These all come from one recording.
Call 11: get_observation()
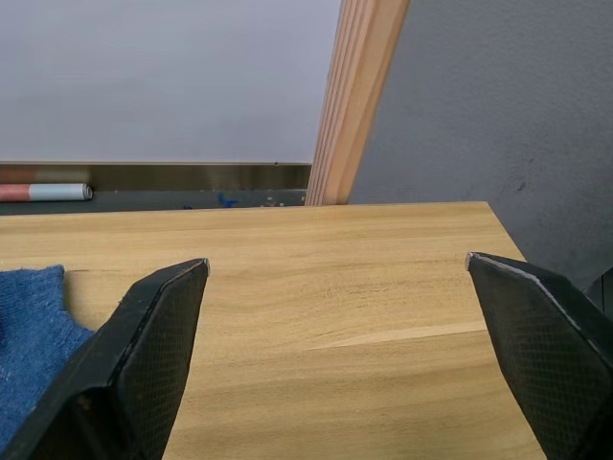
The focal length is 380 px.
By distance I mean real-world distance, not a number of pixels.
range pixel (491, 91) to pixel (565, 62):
97 mm
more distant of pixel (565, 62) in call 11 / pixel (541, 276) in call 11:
pixel (565, 62) in call 11
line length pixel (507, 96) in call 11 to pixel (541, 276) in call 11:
559 mm
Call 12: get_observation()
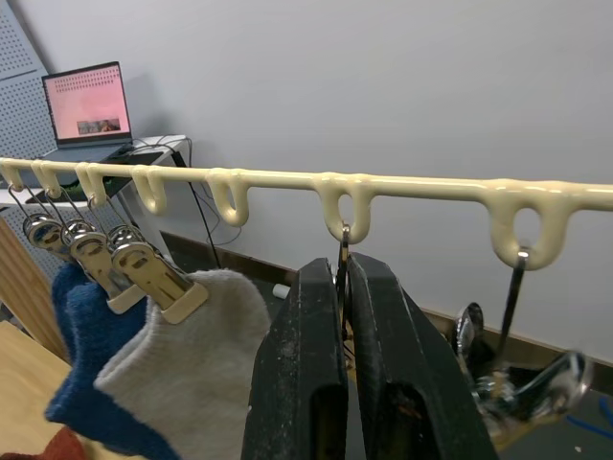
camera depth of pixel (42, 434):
332 mm
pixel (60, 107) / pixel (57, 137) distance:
97 mm
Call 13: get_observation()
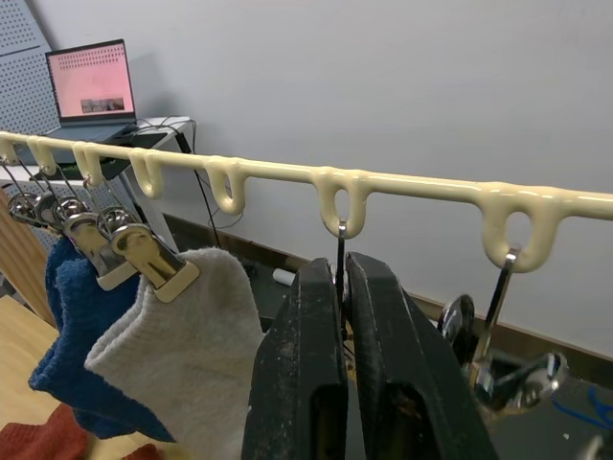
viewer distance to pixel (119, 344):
159 mm
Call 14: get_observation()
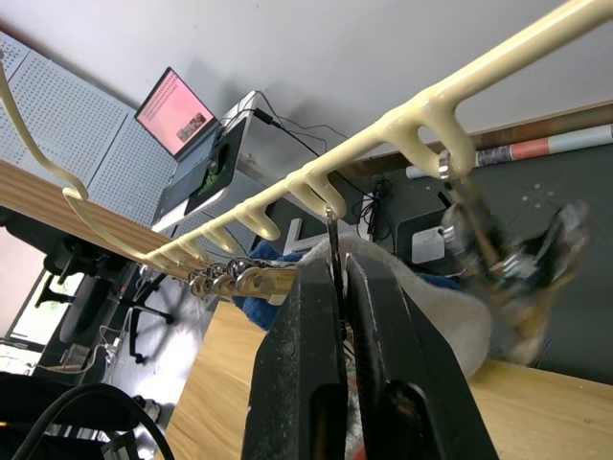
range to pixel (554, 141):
1041 mm
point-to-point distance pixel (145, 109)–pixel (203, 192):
492 mm
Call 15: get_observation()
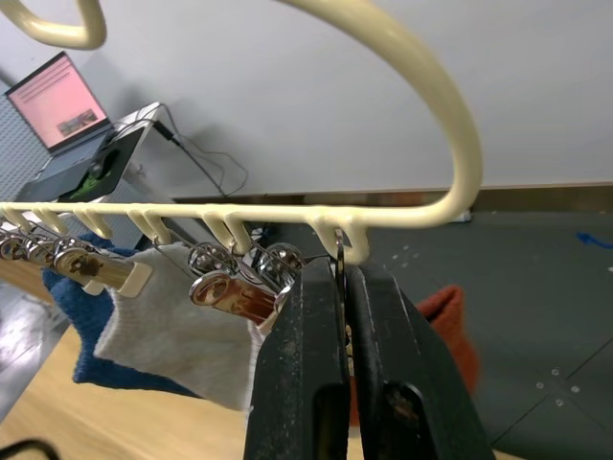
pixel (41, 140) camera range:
1218 mm
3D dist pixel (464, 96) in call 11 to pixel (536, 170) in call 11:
243 mm
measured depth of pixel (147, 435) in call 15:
375 mm
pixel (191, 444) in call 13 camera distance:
208 mm
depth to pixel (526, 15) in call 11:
455 mm
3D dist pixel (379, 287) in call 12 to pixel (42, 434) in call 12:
396 mm
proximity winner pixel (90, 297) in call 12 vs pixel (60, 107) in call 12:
pixel (90, 297) in call 12
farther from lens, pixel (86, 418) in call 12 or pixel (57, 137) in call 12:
pixel (57, 137) in call 12
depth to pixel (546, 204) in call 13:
87 mm
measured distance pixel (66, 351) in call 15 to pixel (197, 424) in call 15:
302 mm
